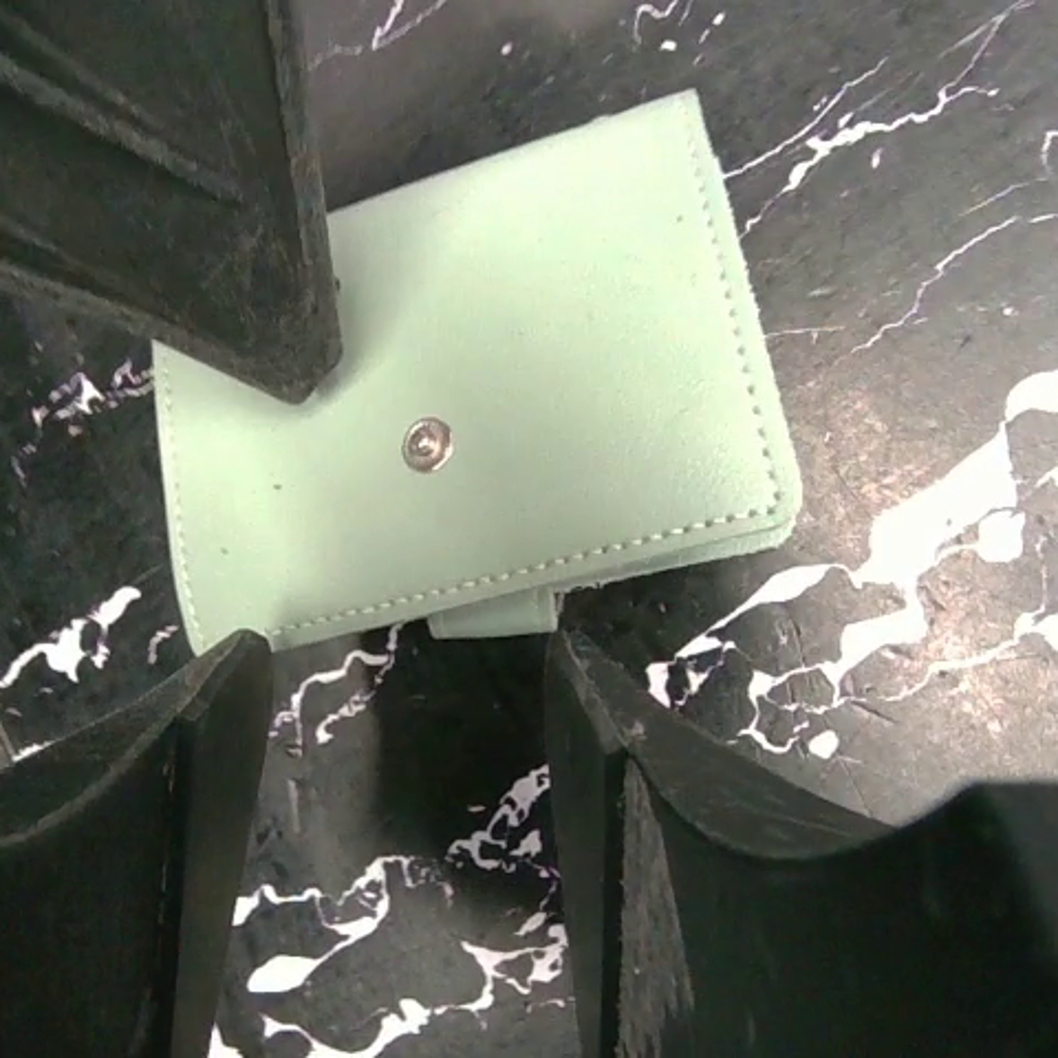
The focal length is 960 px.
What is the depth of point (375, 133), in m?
0.183
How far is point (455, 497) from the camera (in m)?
0.146
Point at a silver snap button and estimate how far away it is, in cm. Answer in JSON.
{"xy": [426, 439], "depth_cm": 15.0}
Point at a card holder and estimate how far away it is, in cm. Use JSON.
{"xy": [536, 450], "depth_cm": 14.2}
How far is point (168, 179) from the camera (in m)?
0.118
